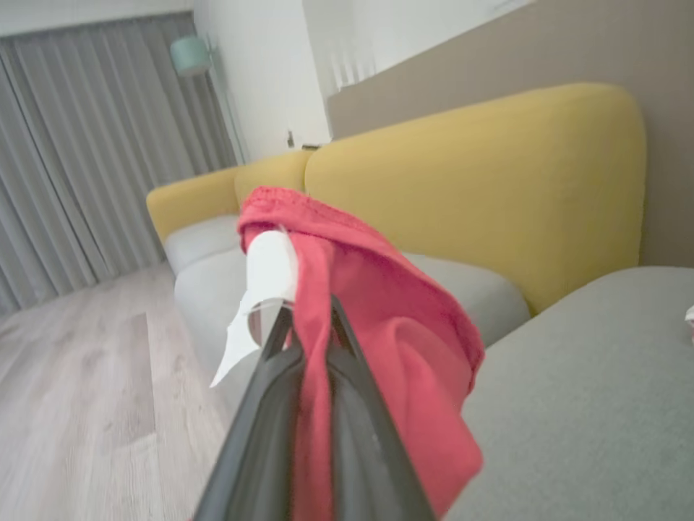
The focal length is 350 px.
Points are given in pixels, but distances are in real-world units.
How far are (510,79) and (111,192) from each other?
3.128 meters

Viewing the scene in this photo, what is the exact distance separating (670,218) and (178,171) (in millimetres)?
3348

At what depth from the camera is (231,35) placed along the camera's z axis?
8.158 ft

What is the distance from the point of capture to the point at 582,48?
863 mm

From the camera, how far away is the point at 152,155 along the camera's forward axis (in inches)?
119.71

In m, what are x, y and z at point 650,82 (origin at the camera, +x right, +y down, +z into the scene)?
(0.629, -0.371, 0.783)

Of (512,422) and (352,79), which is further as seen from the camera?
(352,79)

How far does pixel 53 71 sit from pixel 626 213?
12.123 ft

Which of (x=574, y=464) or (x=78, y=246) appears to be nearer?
(x=574, y=464)

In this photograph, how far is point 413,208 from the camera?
103.2cm

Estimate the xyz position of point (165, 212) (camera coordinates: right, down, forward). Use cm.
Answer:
(-131.9, -35.3, 247.1)

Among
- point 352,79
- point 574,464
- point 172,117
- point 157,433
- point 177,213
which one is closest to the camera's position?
point 574,464

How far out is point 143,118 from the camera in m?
2.959

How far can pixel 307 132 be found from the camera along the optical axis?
2.035 metres

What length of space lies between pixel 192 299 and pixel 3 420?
3.163 feet

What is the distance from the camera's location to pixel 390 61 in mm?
1720

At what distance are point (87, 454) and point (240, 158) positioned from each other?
279.7cm

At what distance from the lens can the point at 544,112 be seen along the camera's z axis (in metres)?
0.707

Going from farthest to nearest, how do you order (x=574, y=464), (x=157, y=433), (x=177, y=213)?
(x=177, y=213) > (x=157, y=433) > (x=574, y=464)

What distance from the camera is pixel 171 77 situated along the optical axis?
119.46 inches

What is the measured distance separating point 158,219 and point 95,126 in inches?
45.10

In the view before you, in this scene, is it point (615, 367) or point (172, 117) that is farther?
point (172, 117)

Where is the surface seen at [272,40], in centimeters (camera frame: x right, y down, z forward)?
(-42.3, -125.7, 201.7)
